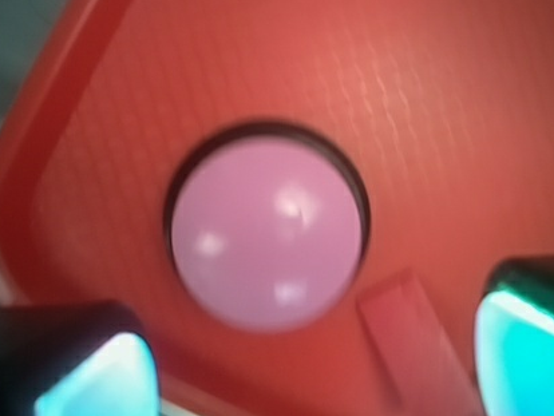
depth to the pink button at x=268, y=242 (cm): 16
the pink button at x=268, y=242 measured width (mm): 70
